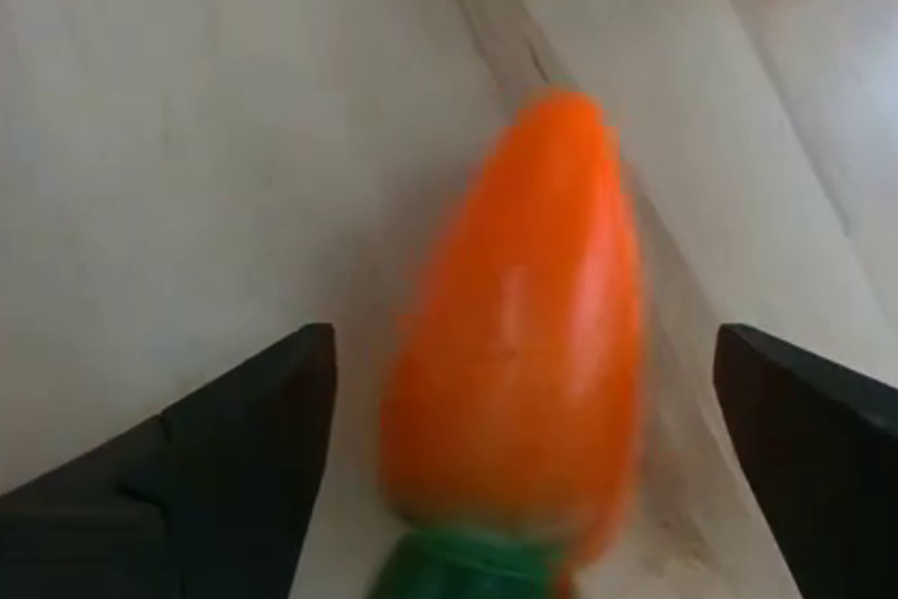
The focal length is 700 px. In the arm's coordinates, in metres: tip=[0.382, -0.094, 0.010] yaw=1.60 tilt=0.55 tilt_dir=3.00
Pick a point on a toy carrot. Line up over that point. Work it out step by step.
Toy carrot: pixel (522, 366)
Going straight down, the gripper lands at: (548, 355)
Offset right in the picture ≈ -0.007 m
Offset up in the picture ≈ -0.002 m
Picture right, in the arm's axes = (cos(yaw), sin(yaw)) = (cos(1.60), sin(1.60)) = (-0.029, 1.000)
Picture up, in the arm's axes = (-sin(yaw), cos(yaw)) = (-1.000, -0.029)
Move = offset right × picture right + offset up × picture up = -0.007 × (-0.029, 1.000) + (-0.002) × (-1.000, -0.029) = (0.002, -0.007) m
New position = tip + move = (0.382, -0.094) + (0.002, -0.007) = (0.384, -0.101) m
Length of the move = √(0.002² + (-0.007)²) = 0.007 m
Lined up to begin with (within 0.02 m)? 0.007 < 0.02, so yes
